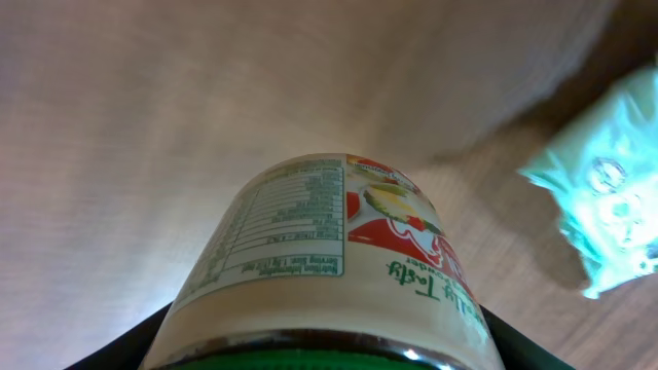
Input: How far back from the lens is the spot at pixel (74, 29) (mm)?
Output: 180 mm
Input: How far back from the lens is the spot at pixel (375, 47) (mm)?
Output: 160 mm
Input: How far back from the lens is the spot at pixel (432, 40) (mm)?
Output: 156 mm
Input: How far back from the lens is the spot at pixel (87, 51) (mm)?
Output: 181 mm
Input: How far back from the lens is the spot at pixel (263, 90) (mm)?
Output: 171 mm
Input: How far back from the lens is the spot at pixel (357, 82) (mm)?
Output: 164 mm
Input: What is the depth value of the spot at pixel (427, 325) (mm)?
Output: 53 mm
